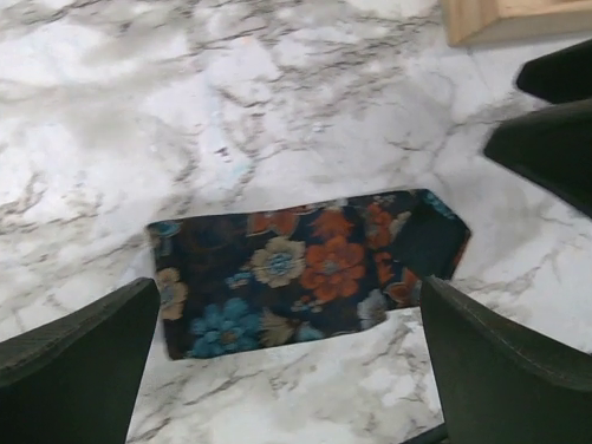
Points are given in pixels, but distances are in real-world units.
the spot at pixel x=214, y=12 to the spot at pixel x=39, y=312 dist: 19.1 cm
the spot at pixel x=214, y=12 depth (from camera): 27.1 cm
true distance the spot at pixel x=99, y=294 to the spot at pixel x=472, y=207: 24.8 cm
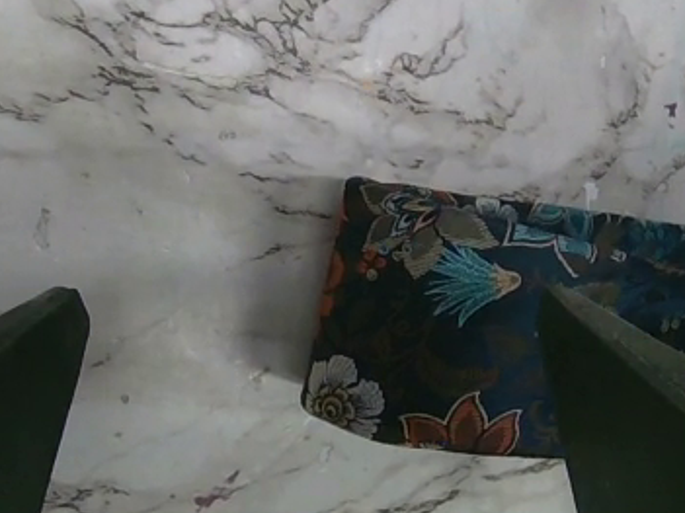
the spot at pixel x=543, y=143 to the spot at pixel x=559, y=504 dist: 13.1 cm
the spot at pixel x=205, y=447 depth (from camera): 21.0 cm
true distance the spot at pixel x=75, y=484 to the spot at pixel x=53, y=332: 7.6 cm
